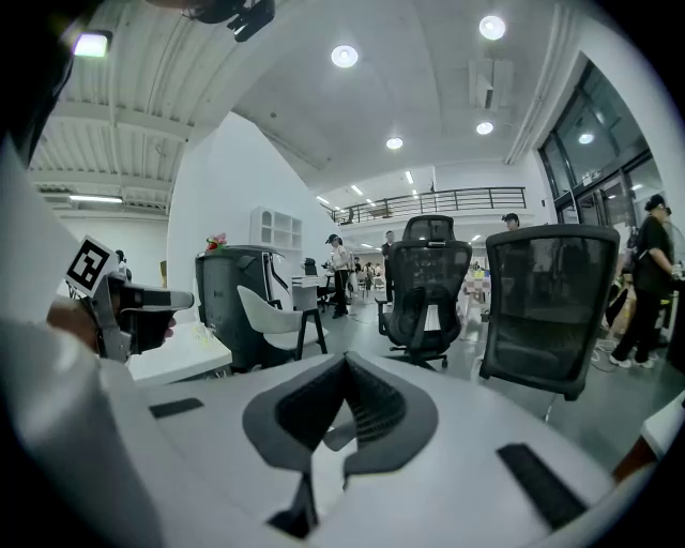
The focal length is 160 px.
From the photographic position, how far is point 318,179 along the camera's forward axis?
623.0 centimetres

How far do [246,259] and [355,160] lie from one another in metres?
6.228

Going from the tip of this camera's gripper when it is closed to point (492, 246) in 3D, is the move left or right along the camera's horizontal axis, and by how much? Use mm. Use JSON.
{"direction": "right", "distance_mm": 542}

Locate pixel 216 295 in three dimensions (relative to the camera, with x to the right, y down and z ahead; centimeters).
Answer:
(-97.8, 16.4, 102.8)

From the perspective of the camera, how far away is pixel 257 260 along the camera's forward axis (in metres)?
1.180

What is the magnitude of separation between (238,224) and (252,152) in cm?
139.1

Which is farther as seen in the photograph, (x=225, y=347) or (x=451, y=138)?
(x=451, y=138)

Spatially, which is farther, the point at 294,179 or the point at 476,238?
the point at 476,238

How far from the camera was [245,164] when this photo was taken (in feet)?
7.063

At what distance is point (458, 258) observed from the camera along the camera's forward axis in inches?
32.82

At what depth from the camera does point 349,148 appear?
5.128 metres

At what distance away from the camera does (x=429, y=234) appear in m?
0.841

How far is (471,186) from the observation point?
4.297m

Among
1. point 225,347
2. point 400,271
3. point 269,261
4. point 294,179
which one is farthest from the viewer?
point 294,179

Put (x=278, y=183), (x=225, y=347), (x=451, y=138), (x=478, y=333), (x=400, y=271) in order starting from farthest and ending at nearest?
(x=451, y=138) → (x=278, y=183) → (x=478, y=333) → (x=400, y=271) → (x=225, y=347)

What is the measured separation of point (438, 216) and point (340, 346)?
1595 mm

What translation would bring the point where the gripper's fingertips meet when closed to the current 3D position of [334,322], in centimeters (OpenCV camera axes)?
(-18.5, 75.2, 250.7)

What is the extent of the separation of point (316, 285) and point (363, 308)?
1.235 m

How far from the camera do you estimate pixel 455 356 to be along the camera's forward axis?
1.305m

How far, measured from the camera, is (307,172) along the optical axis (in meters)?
5.912

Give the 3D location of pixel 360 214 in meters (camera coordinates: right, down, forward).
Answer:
(0.579, -2.448, 6.385)

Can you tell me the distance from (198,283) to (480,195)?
23.244 feet

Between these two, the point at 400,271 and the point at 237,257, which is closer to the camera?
the point at 400,271

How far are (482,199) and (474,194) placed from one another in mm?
313

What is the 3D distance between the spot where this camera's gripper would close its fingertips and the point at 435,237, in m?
0.907

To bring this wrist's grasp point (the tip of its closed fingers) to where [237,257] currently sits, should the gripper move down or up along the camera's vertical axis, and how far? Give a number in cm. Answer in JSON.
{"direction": "up", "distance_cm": 17.5}

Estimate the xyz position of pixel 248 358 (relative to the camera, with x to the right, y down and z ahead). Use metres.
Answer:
(-0.753, 0.650, 1.062)
